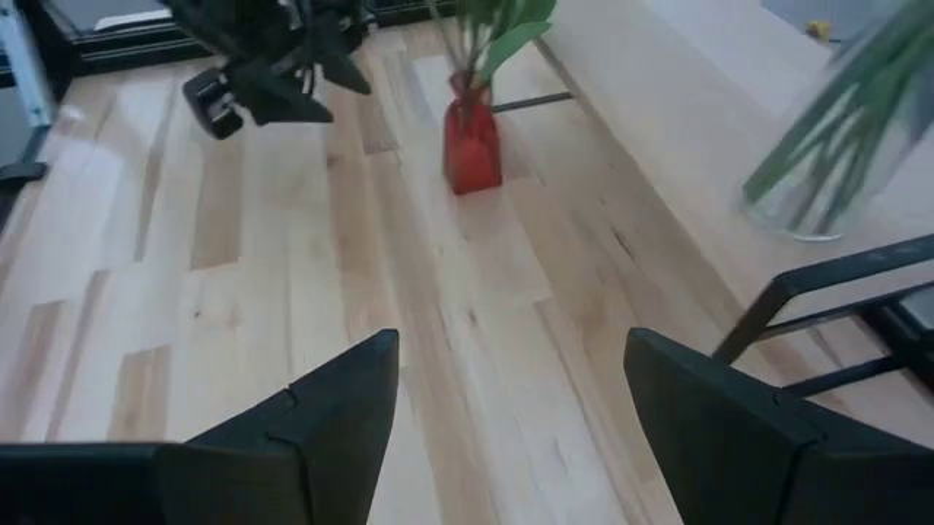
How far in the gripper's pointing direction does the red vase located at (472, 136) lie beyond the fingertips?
36.2 cm
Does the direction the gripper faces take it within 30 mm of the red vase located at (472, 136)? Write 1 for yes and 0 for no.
1
